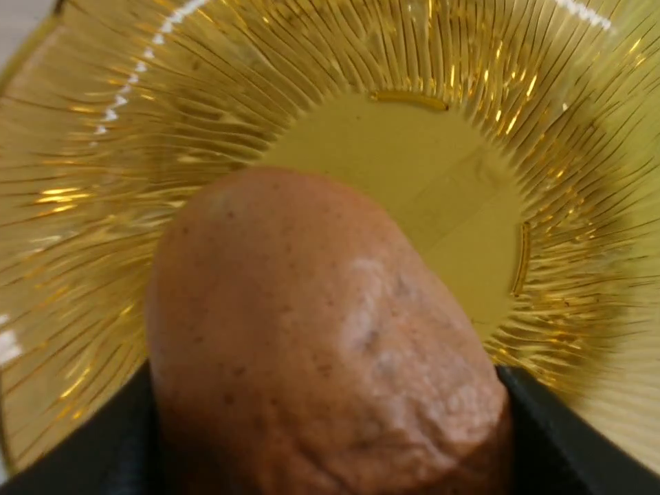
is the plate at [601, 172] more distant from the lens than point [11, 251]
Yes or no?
Yes.
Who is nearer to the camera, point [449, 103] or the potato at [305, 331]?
The potato at [305, 331].
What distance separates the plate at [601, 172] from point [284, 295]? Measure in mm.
Roughly 185 mm.
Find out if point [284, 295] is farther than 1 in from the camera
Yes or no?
Yes.
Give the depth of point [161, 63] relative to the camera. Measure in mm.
Roughly 179 mm.
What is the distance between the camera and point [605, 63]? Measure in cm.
Roughly 22.1 cm.
